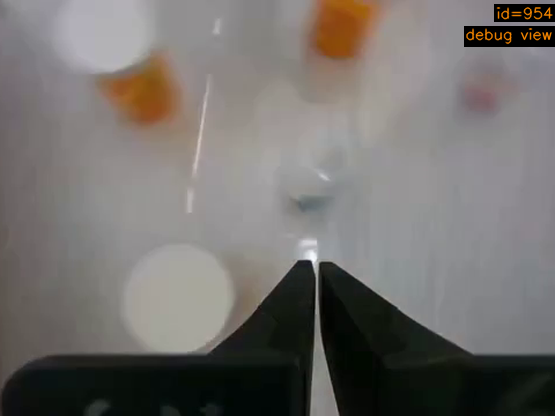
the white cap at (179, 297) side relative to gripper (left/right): left
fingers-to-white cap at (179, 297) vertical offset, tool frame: down: 1.2 inches
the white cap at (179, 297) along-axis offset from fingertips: 1.5 inches
